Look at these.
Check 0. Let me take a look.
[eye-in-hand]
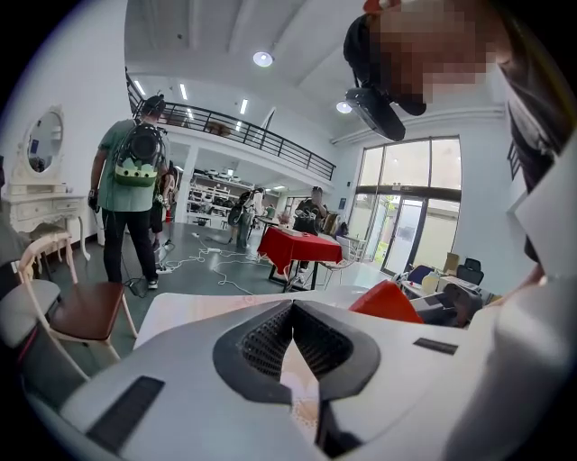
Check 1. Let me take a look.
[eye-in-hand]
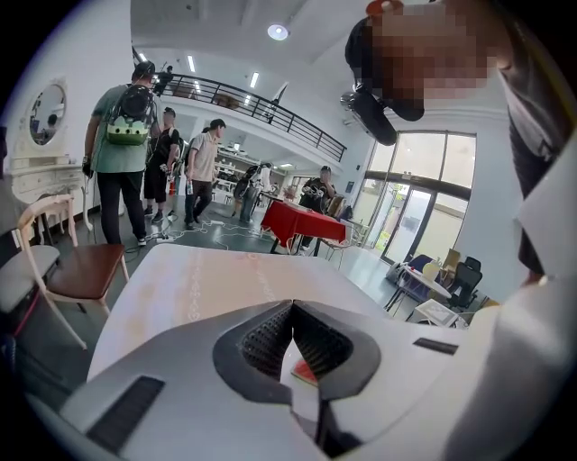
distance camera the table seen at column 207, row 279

Close to 0.27 m.

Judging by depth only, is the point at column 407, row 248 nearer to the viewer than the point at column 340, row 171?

yes

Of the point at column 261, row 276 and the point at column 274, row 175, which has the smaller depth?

Pretty sure it's the point at column 261, row 276.

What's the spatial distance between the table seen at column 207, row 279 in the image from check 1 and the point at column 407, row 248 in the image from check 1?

The distance is about 4.52 m.

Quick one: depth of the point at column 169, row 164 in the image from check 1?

About 1.45 m from the camera.

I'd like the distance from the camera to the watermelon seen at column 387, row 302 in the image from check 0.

That's 0.11 m.

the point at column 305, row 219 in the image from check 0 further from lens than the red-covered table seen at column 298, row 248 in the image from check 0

yes

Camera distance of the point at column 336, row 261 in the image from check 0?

It's roughly 1.62 m from the lens.

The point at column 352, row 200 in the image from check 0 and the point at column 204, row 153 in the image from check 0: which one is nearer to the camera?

Closer: the point at column 204, row 153 in the image from check 0

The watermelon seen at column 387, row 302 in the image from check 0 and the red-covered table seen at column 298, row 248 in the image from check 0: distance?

I get 1.21 m.

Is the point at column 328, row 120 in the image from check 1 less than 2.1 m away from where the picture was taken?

no

